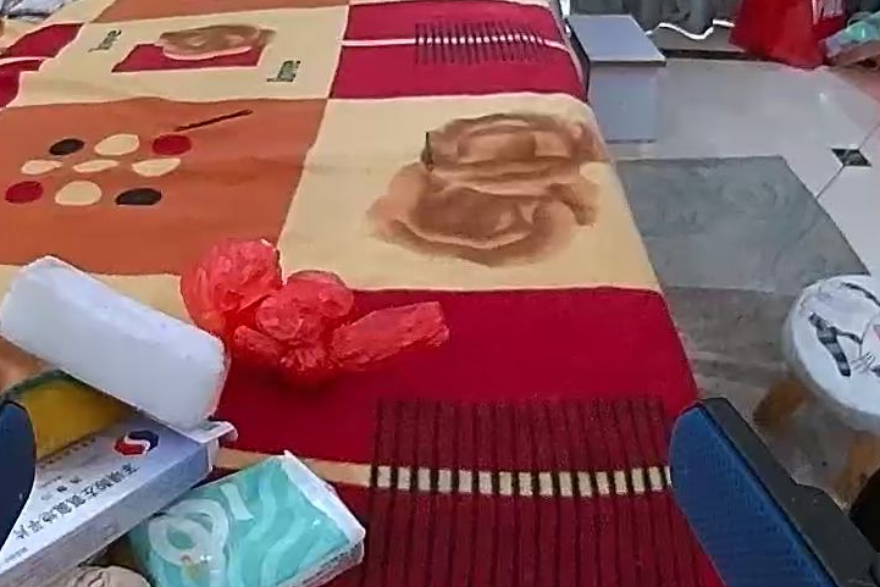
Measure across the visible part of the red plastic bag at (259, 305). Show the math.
Physical span ≈ 11.8 cm
Opposite edges: (182, 278), (401, 355)
Span in the image = √((401 - 182)² + (355 - 278)²) = 232 px
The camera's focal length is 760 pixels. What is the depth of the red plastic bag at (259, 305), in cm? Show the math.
Distance from the camera = focal length × physical span / span in the image = 760 × 11.8 / 232 = 38.7 cm
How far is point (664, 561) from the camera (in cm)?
25.6
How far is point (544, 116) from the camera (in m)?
0.59
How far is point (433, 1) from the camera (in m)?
0.86
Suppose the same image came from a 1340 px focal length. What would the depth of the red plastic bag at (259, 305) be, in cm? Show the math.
Distance from the camera = focal length × physical span / span in the image = 1340 × 11.8 / 232 = 68.2 cm
